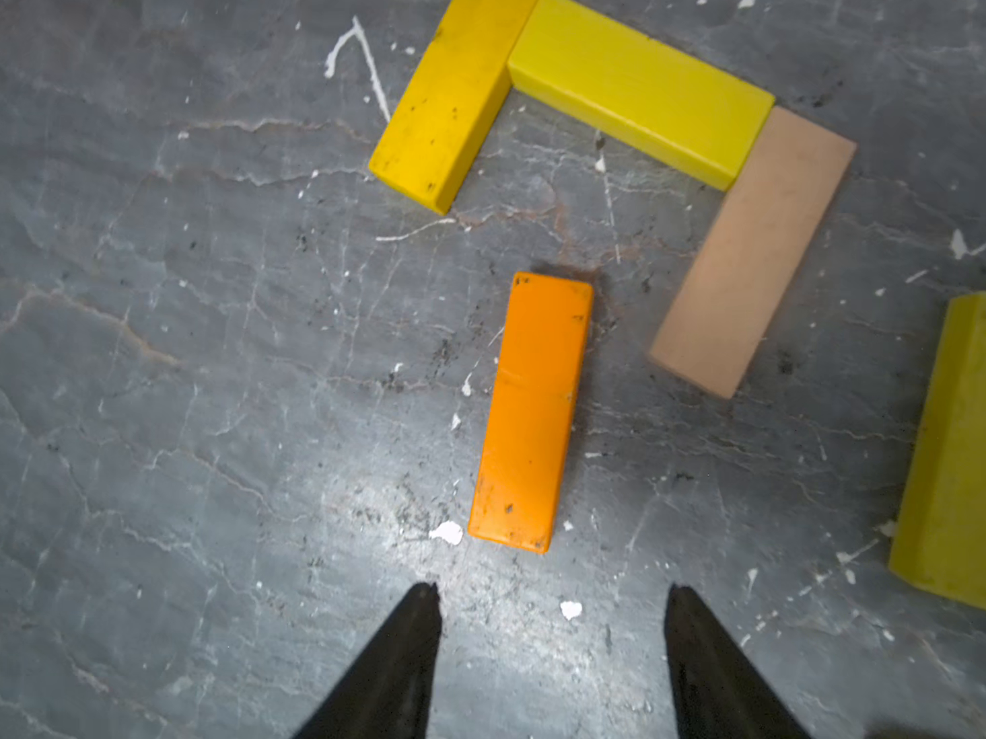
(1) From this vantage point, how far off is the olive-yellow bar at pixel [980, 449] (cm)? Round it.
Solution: 14 centimeters.
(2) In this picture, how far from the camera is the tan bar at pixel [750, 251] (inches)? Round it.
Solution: 6 inches.
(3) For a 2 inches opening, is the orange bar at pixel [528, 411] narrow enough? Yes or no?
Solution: Yes.
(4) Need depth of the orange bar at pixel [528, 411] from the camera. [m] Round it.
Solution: 0.15 meters.
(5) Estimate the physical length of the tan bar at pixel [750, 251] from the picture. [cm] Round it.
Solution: 9 centimeters.
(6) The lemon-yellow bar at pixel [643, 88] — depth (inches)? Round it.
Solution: 6 inches.
